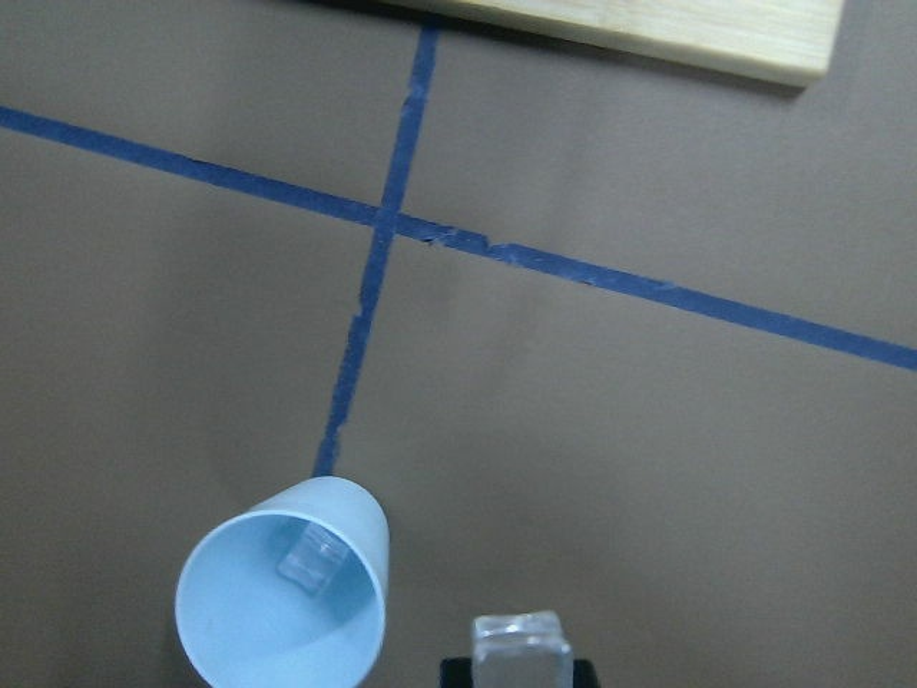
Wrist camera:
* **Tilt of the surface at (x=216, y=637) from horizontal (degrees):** 83 deg
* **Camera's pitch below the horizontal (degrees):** 85 deg
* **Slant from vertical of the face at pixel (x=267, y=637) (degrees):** 7 deg
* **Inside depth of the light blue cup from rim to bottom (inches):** 3 inches
